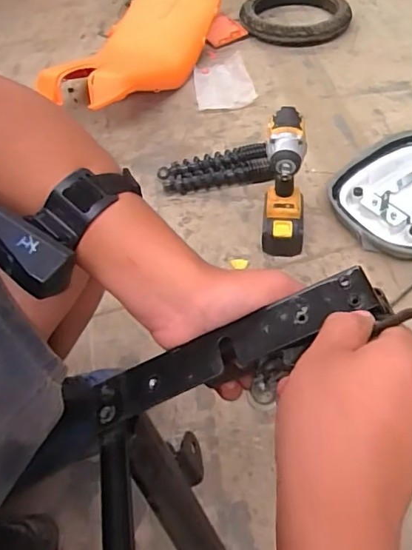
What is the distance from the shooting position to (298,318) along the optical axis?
325 millimetres

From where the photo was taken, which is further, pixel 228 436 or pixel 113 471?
pixel 228 436

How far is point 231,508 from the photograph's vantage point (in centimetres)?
68.8

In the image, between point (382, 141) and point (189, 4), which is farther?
point (189, 4)

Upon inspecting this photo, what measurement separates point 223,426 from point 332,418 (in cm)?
54.5

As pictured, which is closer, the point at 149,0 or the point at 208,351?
the point at 208,351

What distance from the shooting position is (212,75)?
1321mm

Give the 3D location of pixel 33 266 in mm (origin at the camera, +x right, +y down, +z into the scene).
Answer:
(-110, -8, 324)

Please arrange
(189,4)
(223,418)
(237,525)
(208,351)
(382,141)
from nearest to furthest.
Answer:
(208,351)
(237,525)
(223,418)
(382,141)
(189,4)

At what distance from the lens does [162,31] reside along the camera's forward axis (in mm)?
1387

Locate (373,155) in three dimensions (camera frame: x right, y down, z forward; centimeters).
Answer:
(37.2, -26.4, 100.6)

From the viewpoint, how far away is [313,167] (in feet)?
3.482

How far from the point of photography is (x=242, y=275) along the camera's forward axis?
1.149 ft

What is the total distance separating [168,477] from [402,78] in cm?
125.9

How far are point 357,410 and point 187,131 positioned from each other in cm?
106.1

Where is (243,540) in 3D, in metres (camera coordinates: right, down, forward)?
(0.051, 0.323, 0.663)

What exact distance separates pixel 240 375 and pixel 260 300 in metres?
0.065

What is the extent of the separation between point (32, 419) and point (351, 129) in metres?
0.977

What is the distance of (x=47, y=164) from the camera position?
0.349 metres

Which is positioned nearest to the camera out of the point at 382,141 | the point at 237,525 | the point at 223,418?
the point at 237,525

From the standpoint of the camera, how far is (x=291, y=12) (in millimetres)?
1575

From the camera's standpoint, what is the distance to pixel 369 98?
121.4cm

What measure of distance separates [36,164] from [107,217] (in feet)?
0.209
